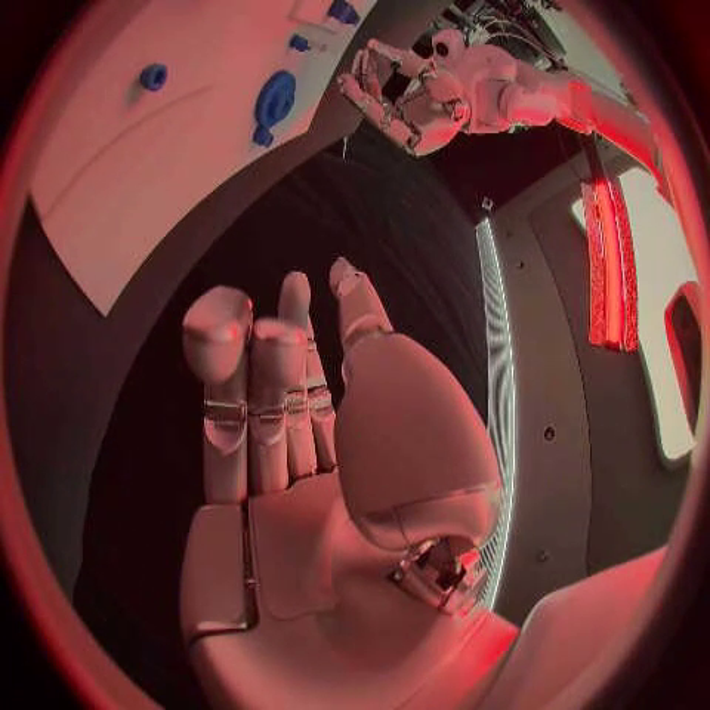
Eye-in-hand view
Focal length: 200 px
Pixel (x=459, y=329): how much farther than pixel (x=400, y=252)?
237 millimetres.
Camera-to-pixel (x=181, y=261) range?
188 millimetres.
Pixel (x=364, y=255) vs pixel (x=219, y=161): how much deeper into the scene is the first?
800 millimetres.
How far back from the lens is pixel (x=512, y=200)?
1761 millimetres.
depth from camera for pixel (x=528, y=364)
1224 millimetres.
